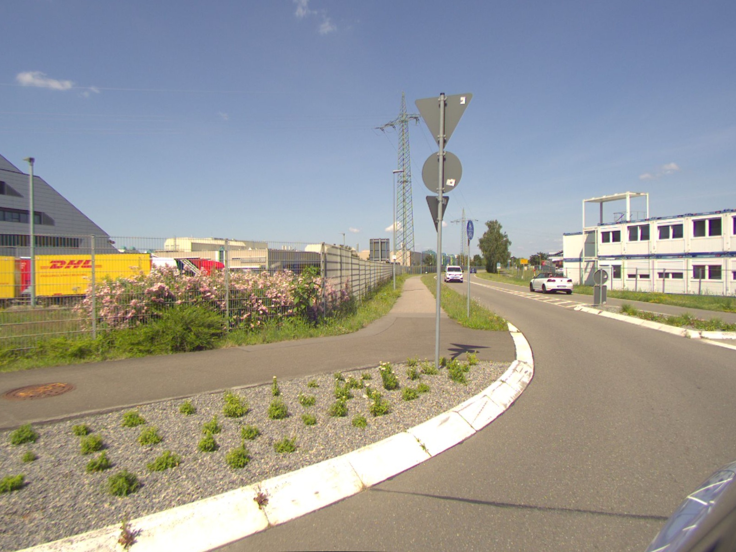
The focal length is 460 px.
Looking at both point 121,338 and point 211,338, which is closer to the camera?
point 121,338

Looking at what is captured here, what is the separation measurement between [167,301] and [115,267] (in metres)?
29.4

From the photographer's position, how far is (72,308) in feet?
28.0

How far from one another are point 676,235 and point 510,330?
2998 cm

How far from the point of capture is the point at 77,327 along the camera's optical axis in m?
7.93

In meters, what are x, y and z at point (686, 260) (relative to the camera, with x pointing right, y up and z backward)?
(22.47, 1.06, -34.13)

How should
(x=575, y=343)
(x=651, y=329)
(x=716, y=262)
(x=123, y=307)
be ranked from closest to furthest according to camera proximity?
(x=123, y=307), (x=575, y=343), (x=651, y=329), (x=716, y=262)

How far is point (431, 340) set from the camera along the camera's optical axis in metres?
9.56

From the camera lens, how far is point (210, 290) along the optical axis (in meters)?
9.33

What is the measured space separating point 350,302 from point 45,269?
93.1ft

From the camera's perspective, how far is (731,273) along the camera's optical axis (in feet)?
103

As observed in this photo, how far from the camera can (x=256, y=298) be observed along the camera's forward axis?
10.2 metres

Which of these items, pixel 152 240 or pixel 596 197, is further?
pixel 596 197

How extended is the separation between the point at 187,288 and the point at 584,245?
48436 millimetres

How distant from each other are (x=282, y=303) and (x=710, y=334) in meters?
9.95

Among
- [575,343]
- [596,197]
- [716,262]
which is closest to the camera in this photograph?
[575,343]

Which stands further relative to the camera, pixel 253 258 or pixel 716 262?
pixel 716 262

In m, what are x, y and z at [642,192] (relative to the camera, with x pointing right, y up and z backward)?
(24.83, 7.30, -43.45)

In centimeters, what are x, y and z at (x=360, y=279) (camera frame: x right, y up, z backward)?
(-32, -14, -1913)

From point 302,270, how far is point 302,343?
246 centimetres

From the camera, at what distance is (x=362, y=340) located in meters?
9.29

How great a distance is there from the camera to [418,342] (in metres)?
9.23

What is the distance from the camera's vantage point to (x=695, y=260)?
110ft
